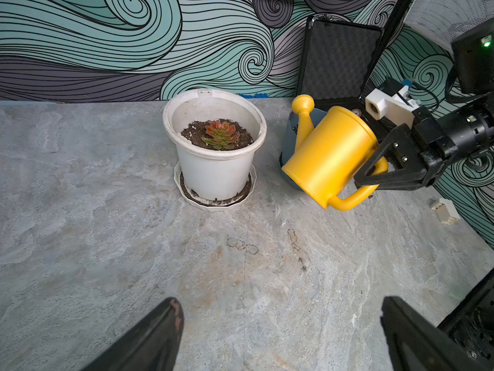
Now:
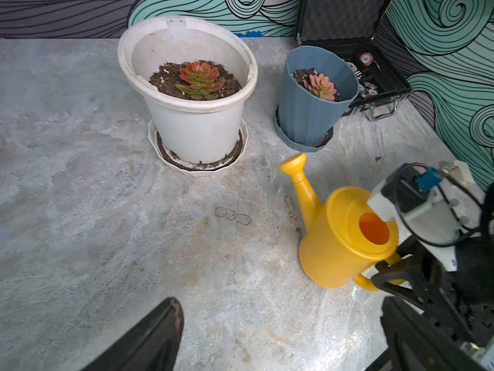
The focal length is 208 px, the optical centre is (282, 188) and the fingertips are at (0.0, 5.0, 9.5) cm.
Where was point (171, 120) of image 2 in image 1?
[197, 165]
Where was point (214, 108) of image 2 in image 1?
[233, 156]
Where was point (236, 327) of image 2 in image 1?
[244, 350]
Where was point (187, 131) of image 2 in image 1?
[208, 174]
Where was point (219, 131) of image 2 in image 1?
[234, 174]
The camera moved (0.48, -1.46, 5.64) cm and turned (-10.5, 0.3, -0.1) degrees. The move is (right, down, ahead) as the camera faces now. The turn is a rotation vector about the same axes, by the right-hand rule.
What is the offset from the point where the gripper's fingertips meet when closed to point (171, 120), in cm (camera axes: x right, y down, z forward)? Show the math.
Same point in image 1: (197, 165)
Lens distortion: small
With the camera's turn undone = (197, 165) rotated by (10.5, -0.3, 0.1) degrees = (193, 125)
Parallax in x = 193 - 171 = 22 px
Pixels from centre = 193 - 282 = -89 px
Depth = (focal length × move right - pixels from centre × move ahead) / parallax = (208 × 0.48 - (-89) × 5.64) / 22 = (99.84 - (-501.96)) / 22 = 601.8 / 22 = 27.4 cm
Right of the camera ≈ -14.6 cm
Down from the camera ≈ -8.5 cm
Offset = (right, down, depth) - fingertips = (-14.6, -8.5, 27.4) - (0.0, 5.0, 9.5) = (-14.6, -13.5, 17.9) cm
Between the fingers? no
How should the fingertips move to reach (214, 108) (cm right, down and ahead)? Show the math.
Same point in image 1: (233, 156)
Lens distortion: small
With the camera's turn undone = (233, 156) rotated by (10.5, -0.3, 0.1) degrees = (230, 115)
Parallax in x = 230 - 214 = 16 px
Pixels from centre = 230 - 282 = -52 px
Depth = (focal length × move right - pixels from centre × move ahead) / parallax = (208 × 0.48 - (-52) × 5.64) / 16 = (99.84 - (-293.28)) / 16 = 393.12 / 16 = 24.6 cm
Right of the camera ≈ -8.0 cm
Down from the camera ≈ -8.8 cm
Offset = (right, down, depth) - fingertips = (-8.0, -8.8, 24.6) - (0.0, 5.0, 9.5) = (-8.0, -13.8, 15.1) cm
Between the fingers? no
